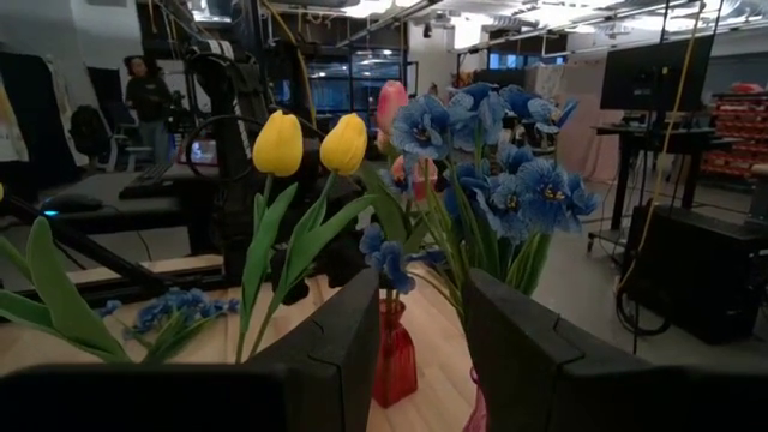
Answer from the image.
Please check if the fingers are aligned to the yellow bud at x=279, y=148 within 1.7 inches. Write 1 for yes and 0 for no.
0

Robot, how far forward along the gripper's pointing direction is the vase at x=396, y=383 from your fingertips? Use a full sentence.
Measured along the approach axis, the fingertips are short of the vase at x=396, y=383 by 9.6 inches.

Before approaching the vase at x=396, y=383, how far must I move horizontally and vertically to be lined up? Use a full sentence.
To point right at the vase at x=396, y=383, I need to shift 0.1 inches left and 10.6 inches down.

